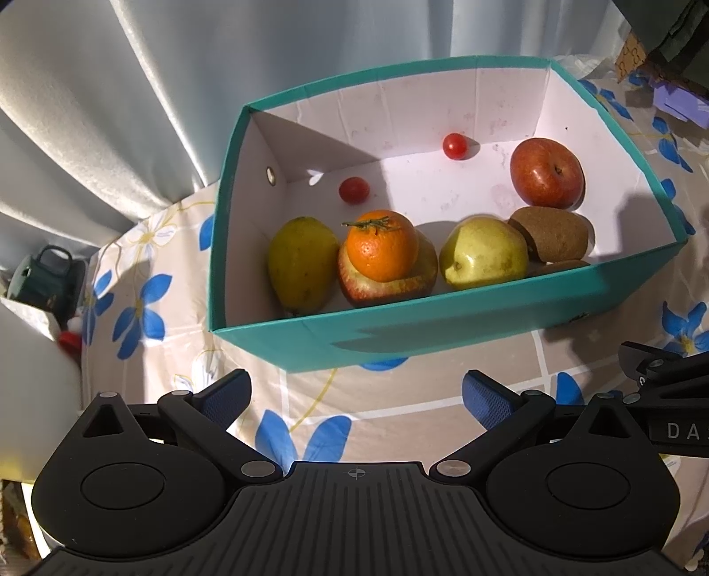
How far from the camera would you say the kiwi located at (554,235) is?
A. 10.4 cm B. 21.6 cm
B.
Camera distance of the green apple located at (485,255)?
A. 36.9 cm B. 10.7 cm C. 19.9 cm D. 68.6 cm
C.
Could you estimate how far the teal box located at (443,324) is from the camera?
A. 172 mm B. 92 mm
A.
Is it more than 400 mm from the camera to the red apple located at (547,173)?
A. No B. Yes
A.
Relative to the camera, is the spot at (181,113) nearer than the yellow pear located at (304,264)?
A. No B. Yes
A.
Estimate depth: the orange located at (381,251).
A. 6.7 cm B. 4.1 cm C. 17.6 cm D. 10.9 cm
C.
